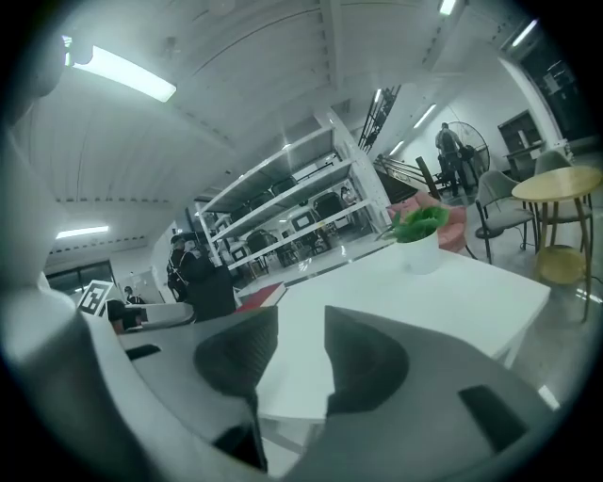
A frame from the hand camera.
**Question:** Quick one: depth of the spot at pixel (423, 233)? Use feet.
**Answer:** 0.9 feet

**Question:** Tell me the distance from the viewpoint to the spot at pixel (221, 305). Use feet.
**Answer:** 2.7 feet

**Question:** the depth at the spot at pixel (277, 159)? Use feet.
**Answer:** 4.6 feet

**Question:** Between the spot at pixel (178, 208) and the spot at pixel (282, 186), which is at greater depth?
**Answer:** The spot at pixel (178, 208)

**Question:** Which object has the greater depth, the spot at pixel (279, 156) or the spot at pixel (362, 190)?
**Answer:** The spot at pixel (362, 190)

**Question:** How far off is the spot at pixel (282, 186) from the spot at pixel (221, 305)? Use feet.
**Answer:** 4.1 feet

